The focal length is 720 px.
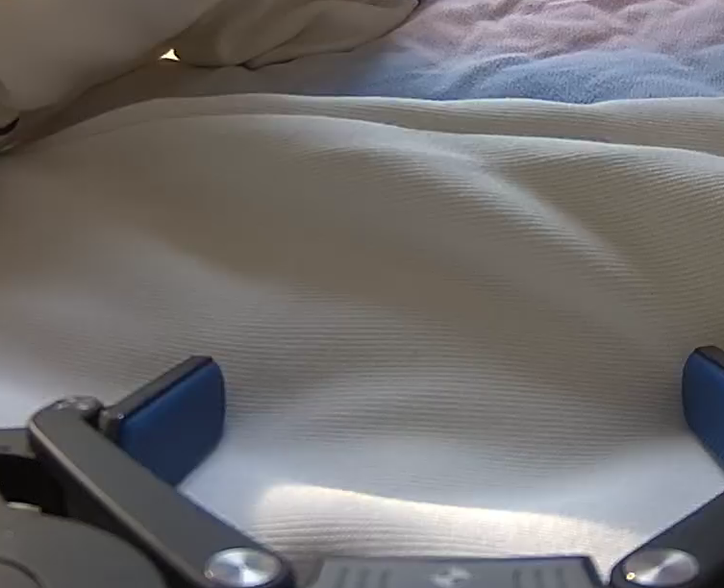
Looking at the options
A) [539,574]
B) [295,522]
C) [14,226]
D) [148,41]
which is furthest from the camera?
[148,41]

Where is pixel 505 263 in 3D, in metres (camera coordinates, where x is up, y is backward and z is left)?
(0.007, -0.170, -0.034)

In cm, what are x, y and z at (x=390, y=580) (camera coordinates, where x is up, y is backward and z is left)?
(-2.7, -6.3, -0.2)

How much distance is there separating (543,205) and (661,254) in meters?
0.03

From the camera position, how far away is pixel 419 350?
0.545ft

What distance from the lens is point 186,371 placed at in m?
0.13

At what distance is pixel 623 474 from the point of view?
123mm

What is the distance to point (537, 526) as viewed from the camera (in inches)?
4.44

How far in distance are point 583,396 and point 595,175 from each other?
0.195 ft

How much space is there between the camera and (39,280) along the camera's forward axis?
20.7 centimetres

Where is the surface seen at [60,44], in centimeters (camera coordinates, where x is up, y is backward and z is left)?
(9.3, -25.3, 12.2)

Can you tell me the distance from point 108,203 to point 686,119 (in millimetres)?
185

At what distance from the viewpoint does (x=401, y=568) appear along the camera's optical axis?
2.54 inches

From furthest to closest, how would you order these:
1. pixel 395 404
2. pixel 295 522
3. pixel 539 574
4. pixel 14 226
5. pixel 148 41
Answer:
pixel 148 41
pixel 14 226
pixel 395 404
pixel 295 522
pixel 539 574

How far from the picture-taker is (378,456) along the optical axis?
0.15 meters

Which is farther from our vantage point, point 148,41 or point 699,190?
point 148,41

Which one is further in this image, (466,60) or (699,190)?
(466,60)

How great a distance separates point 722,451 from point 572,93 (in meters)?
0.17

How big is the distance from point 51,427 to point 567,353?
0.11 meters

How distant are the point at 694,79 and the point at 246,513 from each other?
0.22 metres

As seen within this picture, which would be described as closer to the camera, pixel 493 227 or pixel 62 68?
pixel 493 227

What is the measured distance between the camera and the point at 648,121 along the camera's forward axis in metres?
0.19

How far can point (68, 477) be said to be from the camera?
0.09 meters
